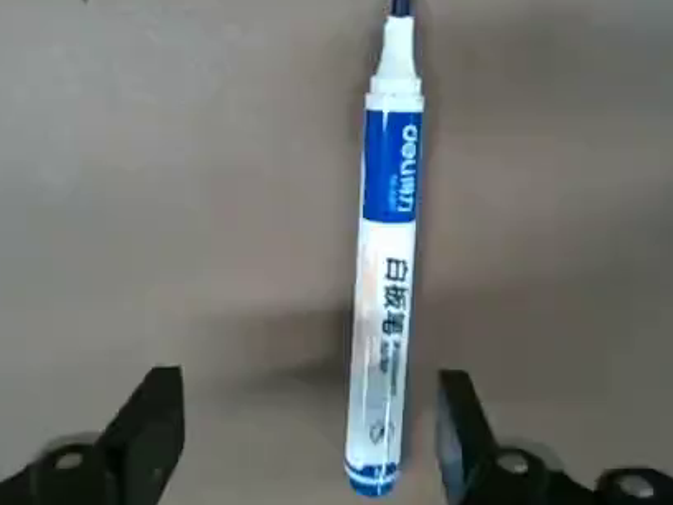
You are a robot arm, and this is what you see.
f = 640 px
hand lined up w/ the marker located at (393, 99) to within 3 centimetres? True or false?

false

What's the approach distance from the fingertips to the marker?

0.9 centimetres forward.

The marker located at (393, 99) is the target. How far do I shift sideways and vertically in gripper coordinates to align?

2.0 centimetres right, 7.1 centimetres up.

